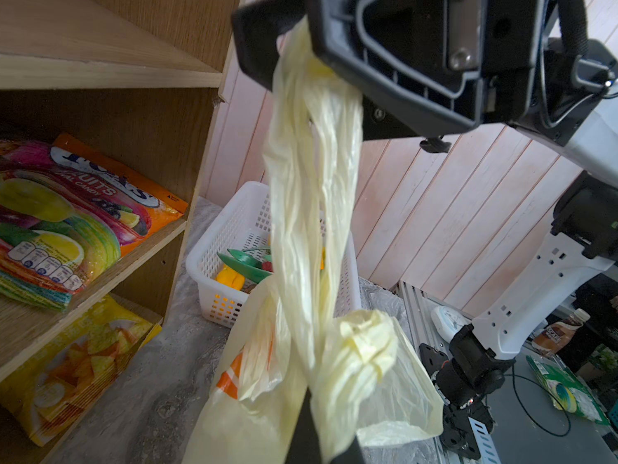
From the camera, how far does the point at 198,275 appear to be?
35.9 centimetres

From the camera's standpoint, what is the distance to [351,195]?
0.092 m

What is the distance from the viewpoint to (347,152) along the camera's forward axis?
91 millimetres

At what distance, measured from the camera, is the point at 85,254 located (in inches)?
8.06

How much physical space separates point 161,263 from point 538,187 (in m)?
0.807

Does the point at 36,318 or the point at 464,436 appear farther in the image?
the point at 464,436

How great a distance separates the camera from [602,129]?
0.730 ft

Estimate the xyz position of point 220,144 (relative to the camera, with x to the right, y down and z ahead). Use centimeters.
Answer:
(-22.5, -20.9, 72.4)

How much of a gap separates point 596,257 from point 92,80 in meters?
0.506

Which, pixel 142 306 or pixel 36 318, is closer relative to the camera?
pixel 36 318

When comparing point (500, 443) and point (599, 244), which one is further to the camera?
point (500, 443)

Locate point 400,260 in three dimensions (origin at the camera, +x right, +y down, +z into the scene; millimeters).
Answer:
(263, 78, 780)

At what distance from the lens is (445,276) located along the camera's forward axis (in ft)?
2.556

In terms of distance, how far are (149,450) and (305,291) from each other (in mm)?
325

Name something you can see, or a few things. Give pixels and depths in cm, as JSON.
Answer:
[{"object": "candy packet", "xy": [42, 219], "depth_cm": 20.0}]

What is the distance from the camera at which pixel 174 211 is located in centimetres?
30.3

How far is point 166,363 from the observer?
14.31 inches

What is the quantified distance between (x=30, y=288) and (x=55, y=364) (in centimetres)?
15.0
